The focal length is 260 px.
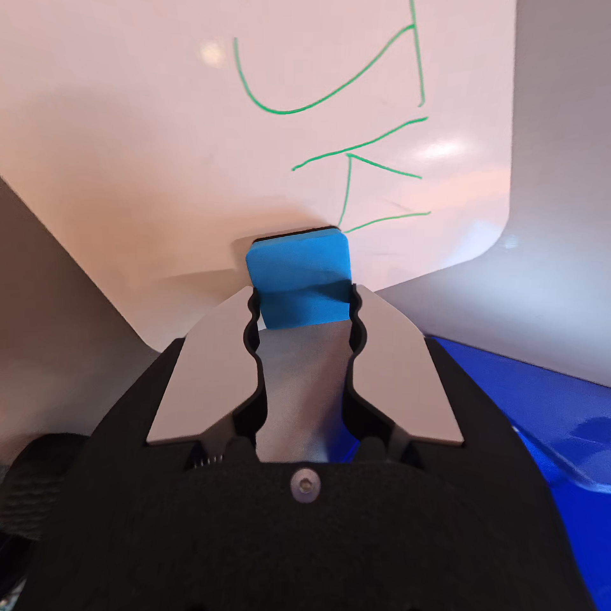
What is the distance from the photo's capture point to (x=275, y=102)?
112 mm

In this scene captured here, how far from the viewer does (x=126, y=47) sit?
0.10m

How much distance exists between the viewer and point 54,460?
0.20 meters

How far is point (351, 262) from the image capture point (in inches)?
5.92

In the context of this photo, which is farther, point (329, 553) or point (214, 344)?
point (214, 344)

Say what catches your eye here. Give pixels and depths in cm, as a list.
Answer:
- blue foam eraser (299,281): 13.1 cm
- green-lettered whiteboard (132,132): 11.5 cm

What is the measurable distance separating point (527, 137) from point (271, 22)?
0.414ft

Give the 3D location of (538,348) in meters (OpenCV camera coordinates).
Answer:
(0.174, 0.033, 0.192)

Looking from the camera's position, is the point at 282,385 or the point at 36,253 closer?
the point at 36,253

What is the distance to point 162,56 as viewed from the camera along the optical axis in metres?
0.10

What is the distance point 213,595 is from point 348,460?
20.2 centimetres

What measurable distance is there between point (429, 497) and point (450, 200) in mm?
138

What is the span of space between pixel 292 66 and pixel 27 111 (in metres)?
0.12

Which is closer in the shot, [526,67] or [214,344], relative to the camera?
[214,344]

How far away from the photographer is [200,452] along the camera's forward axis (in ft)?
0.20

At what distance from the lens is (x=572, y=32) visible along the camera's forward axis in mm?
106

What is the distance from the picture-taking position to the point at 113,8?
0.315 feet

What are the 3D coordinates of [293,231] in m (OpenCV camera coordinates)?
(-0.006, -0.041, 0.140)
